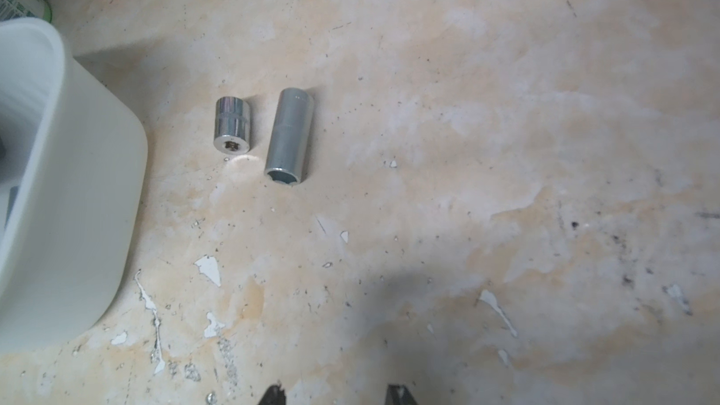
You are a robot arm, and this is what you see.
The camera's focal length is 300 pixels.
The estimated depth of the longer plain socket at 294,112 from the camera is 16 cm.
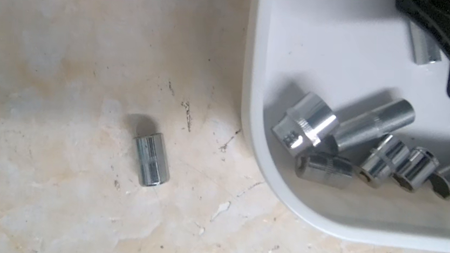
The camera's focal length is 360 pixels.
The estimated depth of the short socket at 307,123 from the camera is 19 cm.
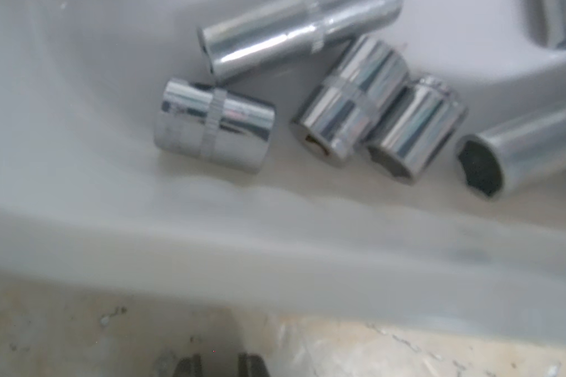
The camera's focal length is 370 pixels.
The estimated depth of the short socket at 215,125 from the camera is 9 cm.
